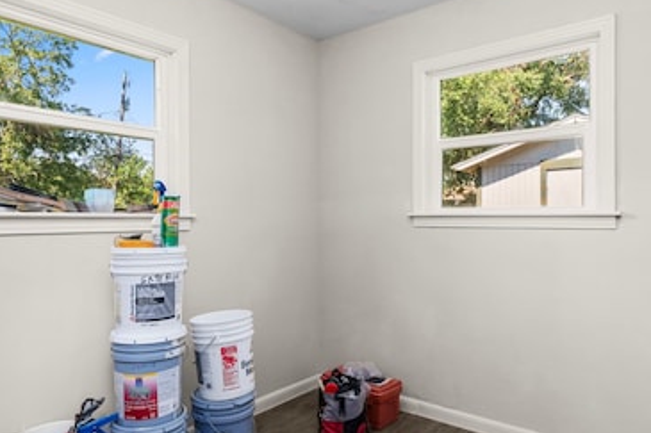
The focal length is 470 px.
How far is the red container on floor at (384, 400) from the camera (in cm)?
292.6
